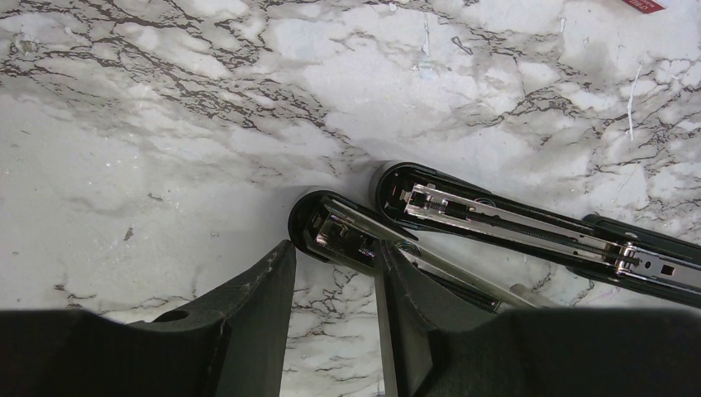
Operator: Could you estimate how far point 404,184 is from the camera, in cm? Tell me briefly.
Robot: It's roughly 14.8 cm from the lens.
Operator: For point 494,252 and point 68,85, which is farther from the camera? Tell me briefly.
Robot: Point 494,252, by depth.
Operator: Looking at this photo, what's the depth of point 186,45, in cm? Tell me briefly.
Robot: About 14.1 cm from the camera.
Operator: Point 520,19 vs point 218,108, which is nearer the lens? Tell me briefly.
Robot: Going with point 218,108.
Operator: please estimate depth for point 292,231
Give it in cm. Tell me briefly.
Robot: Depth: 16.0 cm.
